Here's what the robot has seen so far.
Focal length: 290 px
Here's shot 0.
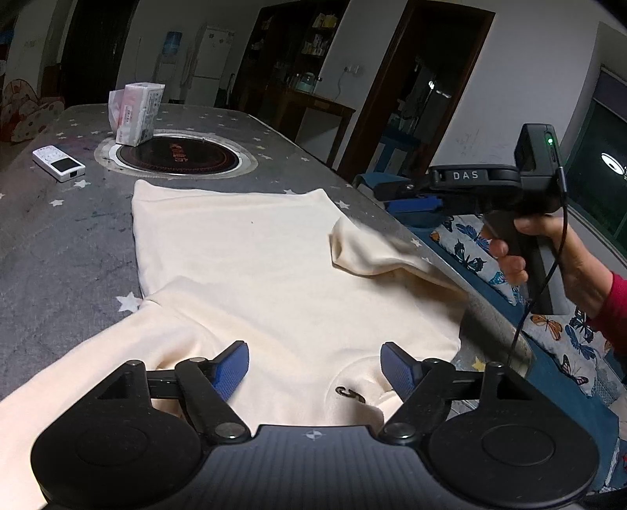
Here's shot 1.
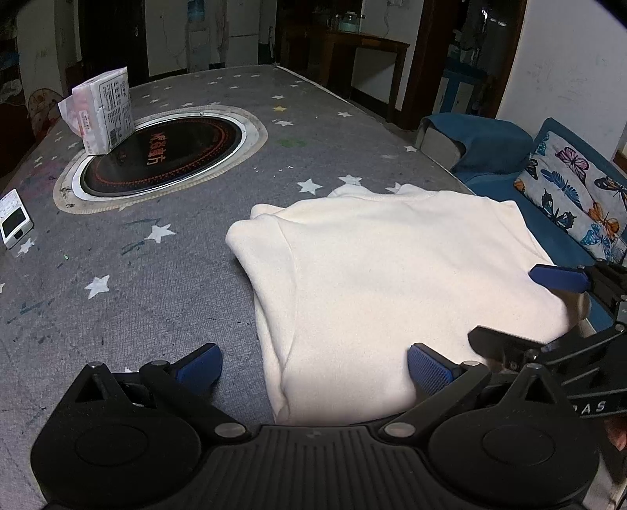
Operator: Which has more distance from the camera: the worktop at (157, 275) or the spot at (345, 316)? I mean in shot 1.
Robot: worktop at (157, 275)
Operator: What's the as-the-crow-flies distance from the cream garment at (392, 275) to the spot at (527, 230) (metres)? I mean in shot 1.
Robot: 0.189
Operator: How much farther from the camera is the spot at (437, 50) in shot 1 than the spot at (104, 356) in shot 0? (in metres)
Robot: 1.524
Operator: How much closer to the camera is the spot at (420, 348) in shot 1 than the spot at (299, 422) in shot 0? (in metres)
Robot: 0.023
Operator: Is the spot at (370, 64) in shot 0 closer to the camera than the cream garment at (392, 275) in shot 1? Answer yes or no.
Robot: no
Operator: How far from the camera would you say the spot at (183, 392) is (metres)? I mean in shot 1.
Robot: 0.076
